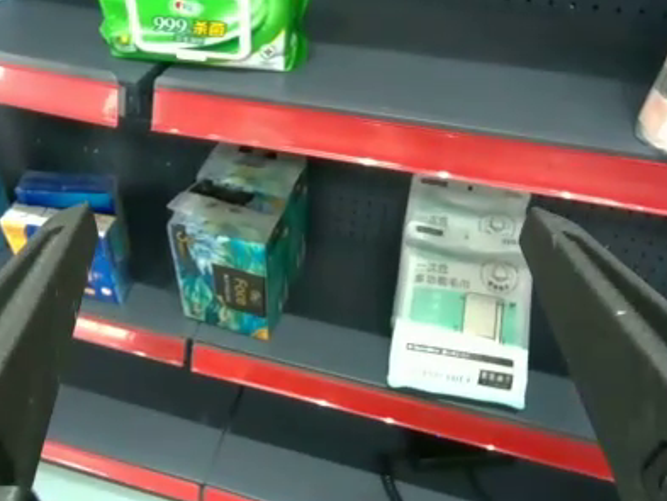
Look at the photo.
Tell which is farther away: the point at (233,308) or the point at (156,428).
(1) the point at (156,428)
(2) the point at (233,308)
(1) the point at (156,428)
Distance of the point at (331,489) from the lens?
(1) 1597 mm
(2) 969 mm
(2) 969 mm
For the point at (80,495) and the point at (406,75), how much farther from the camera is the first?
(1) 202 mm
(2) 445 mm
(2) 445 mm
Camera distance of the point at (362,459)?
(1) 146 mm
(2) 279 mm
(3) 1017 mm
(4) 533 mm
(3) 1017 mm
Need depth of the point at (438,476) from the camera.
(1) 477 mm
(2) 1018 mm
(2) 1018 mm
